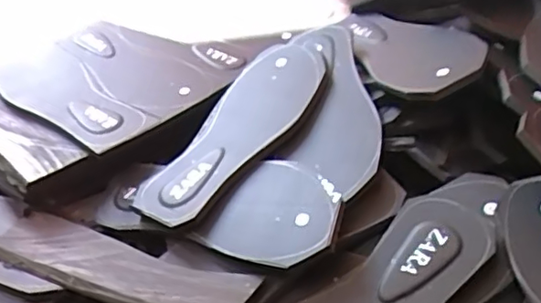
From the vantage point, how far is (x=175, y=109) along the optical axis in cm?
62.8

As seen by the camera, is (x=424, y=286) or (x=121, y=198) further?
(x=121, y=198)

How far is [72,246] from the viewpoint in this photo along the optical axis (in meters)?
0.54

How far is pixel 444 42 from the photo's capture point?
603mm

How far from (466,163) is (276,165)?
6.69 inches

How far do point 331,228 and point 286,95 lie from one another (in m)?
0.16

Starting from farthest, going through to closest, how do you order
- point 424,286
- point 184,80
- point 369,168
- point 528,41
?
point 184,80
point 528,41
point 369,168
point 424,286

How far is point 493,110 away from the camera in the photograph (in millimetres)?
552

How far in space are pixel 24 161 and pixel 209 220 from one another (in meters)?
0.21

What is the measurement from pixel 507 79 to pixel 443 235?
15.0 centimetres

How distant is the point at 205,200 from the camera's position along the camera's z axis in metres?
0.54

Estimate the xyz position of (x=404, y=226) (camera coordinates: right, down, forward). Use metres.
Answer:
(0.108, 0.061, 0.498)

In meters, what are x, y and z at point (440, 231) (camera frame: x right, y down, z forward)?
(0.133, 0.062, 0.481)

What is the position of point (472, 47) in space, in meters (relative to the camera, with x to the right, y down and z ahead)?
(0.185, -0.096, 0.563)

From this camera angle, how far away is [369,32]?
0.66 meters

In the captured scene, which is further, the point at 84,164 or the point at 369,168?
the point at 84,164

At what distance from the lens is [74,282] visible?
0.51 metres

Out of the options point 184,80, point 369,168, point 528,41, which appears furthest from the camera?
point 184,80

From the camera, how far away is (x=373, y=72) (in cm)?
62.0

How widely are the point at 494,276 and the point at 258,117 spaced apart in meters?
0.25

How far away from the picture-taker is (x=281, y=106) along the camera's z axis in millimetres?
584

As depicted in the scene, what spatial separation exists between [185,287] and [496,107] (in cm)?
31.7

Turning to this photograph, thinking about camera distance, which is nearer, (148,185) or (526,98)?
(526,98)
